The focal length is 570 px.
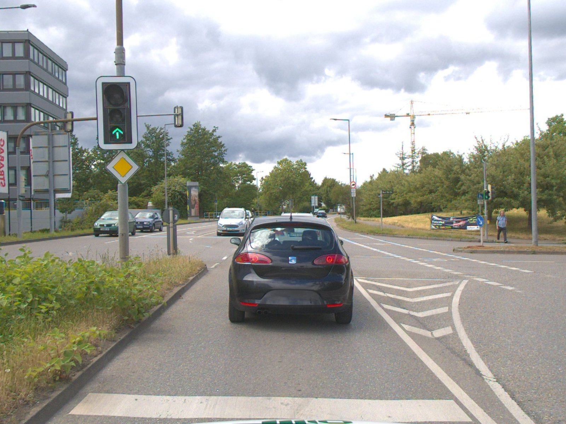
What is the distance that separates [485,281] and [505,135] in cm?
3816

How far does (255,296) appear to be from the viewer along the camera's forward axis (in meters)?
7.13

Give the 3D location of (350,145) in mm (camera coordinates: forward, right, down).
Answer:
(57874, 6791, -6438)

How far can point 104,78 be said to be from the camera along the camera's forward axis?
30.5 ft

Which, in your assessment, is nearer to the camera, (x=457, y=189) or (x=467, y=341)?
(x=467, y=341)

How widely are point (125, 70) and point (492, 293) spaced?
7.88 meters

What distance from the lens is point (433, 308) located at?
934cm

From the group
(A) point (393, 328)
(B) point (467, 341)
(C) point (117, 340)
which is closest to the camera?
(C) point (117, 340)

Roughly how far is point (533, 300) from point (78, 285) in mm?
7572

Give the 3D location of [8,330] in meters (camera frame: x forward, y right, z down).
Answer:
(5.43, -2.62, 1.08)

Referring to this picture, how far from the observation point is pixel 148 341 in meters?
6.87

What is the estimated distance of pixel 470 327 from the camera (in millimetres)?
7905

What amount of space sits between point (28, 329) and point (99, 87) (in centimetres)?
488

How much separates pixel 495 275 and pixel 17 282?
36.5ft

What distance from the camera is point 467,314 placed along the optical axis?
8877 mm

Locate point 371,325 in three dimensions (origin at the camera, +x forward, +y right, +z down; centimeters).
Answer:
(794, 123, 150)

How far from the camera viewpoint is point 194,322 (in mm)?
7965

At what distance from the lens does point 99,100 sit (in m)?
9.15

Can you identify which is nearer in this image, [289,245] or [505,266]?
[289,245]

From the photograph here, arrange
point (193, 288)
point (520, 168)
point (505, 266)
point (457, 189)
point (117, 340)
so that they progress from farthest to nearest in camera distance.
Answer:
1. point (457, 189)
2. point (520, 168)
3. point (505, 266)
4. point (193, 288)
5. point (117, 340)

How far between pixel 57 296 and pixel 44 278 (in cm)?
27

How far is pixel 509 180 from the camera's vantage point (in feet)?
120

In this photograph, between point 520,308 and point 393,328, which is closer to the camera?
point 393,328
